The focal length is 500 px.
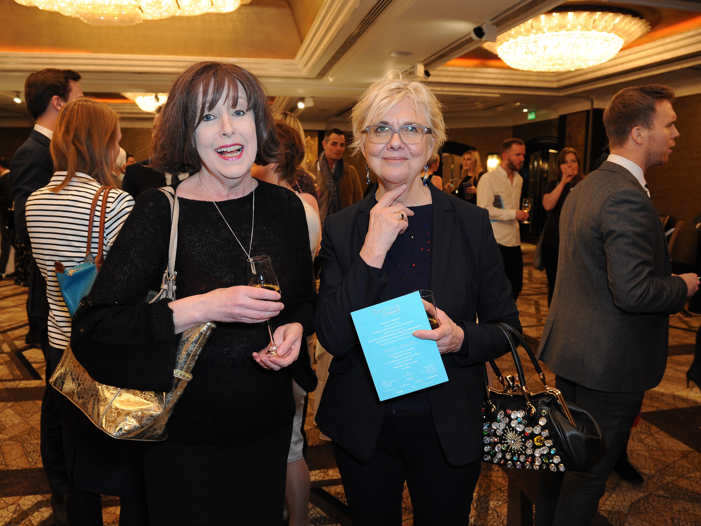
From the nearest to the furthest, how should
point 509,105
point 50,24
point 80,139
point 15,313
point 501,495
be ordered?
point 80,139 < point 501,495 < point 15,313 < point 50,24 < point 509,105

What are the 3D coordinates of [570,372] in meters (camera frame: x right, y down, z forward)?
(0.86, 0.43, 1.96)

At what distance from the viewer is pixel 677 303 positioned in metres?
1.81

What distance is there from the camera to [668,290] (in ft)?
5.88

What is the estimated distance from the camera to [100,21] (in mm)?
5735

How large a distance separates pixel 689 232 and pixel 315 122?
1018 cm

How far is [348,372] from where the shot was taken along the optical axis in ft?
4.63

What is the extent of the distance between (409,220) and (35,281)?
6.28ft

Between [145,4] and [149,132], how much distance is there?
1003 cm

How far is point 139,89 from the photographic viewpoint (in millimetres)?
9105

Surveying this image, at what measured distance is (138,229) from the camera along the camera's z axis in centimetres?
117

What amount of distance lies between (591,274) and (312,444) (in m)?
1.94

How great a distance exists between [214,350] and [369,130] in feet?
2.41

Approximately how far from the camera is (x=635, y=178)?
6.24 ft

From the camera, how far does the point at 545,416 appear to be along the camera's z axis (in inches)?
55.6

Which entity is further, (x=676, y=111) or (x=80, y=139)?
(x=676, y=111)

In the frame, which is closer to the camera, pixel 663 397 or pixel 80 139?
pixel 80 139

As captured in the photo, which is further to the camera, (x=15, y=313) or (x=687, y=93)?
(x=687, y=93)

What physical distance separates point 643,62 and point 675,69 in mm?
455

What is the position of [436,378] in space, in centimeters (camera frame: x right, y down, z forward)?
(21, 28, 123)

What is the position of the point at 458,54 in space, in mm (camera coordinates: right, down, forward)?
(1500, -2896, 6925)

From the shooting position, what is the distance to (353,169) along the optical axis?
5178 millimetres

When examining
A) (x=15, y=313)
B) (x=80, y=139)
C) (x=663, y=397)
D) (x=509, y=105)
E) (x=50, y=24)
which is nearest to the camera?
(x=80, y=139)
